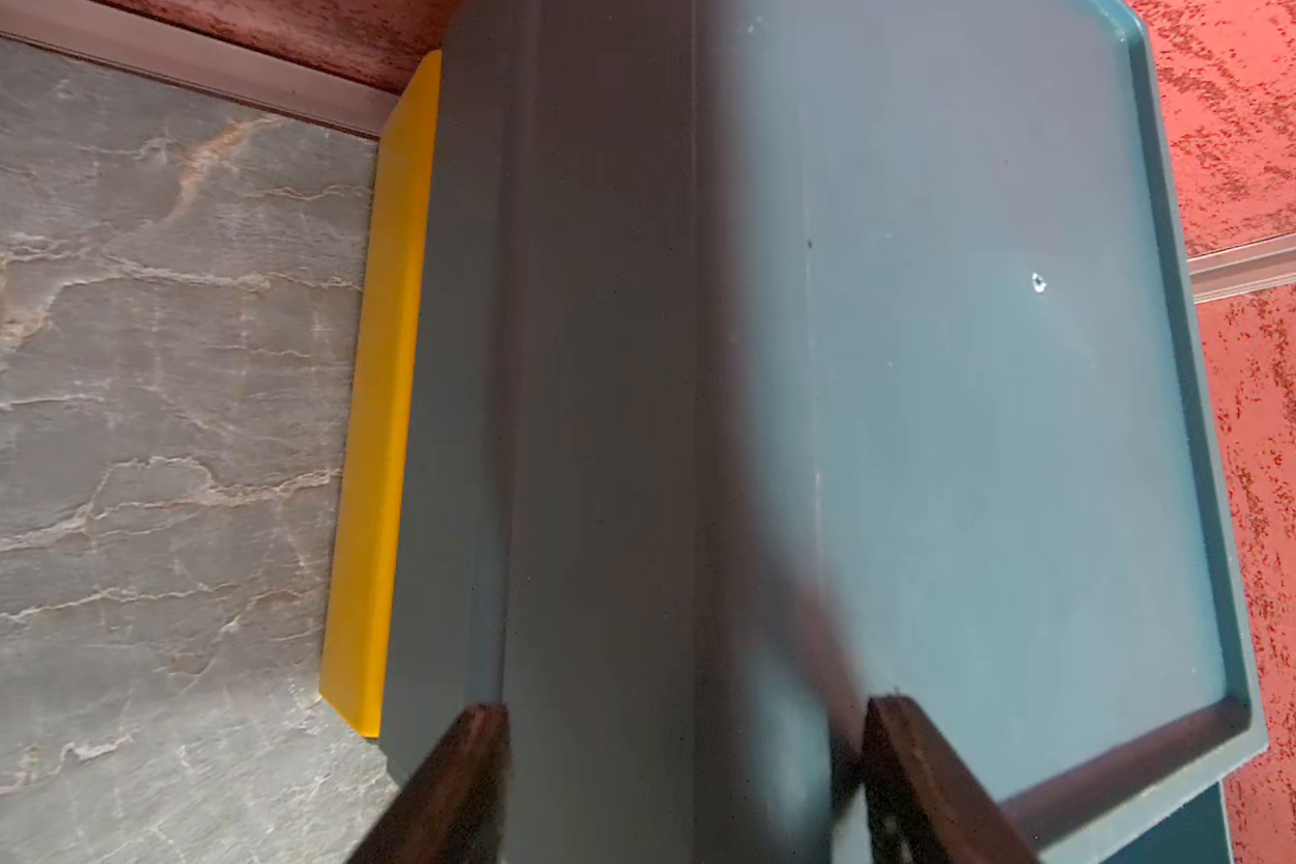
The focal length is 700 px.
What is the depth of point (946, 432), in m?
0.12
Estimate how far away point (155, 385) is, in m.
0.23
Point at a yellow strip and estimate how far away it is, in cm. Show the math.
Position in the image: (395, 258)
Endpoints: (348, 722), (408, 84)
Size in pixels = sqrt((408 - 348)^2 + (722 - 84)^2) = 641 px
True size: about 19.9 cm
Distance from the camera = focal length * true size / size in pixels = 700 * 19.9 / 641 = 21.7 cm
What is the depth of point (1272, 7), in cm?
29.3
